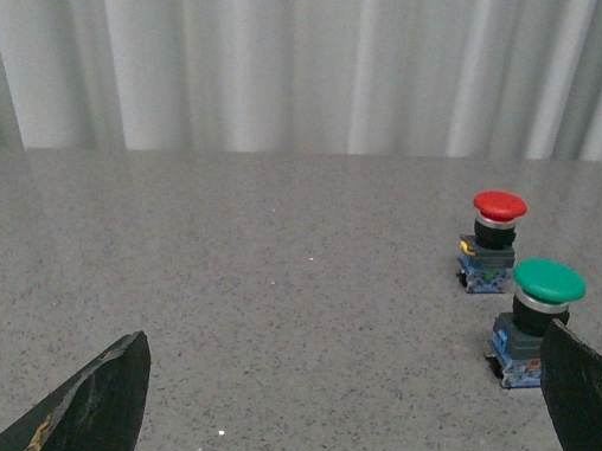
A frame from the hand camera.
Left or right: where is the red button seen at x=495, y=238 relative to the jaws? right
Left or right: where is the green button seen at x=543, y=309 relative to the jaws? right
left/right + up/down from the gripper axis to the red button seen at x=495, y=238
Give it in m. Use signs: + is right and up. 0.145, -0.106
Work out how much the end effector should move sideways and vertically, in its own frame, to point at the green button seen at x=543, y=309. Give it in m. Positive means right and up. 0.131, -0.094
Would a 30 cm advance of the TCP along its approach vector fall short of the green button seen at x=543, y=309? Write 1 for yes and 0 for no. 0
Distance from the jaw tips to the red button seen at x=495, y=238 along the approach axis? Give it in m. 0.234
